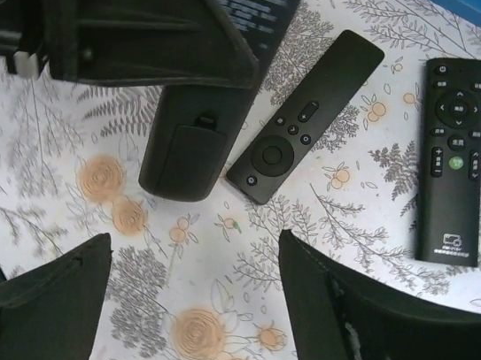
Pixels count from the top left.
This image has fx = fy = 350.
Please estimate how far the fern-print table cover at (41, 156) lies ahead of the gripper tips along its pointing axis.
138 millimetres
What's the sideways correction so the jaws line up with the fern-print table cover?
left by 135 millimetres
Left/right offset of the black remote control at (336, 78) with respect to the end effector?
right by 106 millimetres
Moving forward 80 millimetres along where it's aimed, does the hand stay short of the black remote control at (336, 78)? (yes/no)
yes
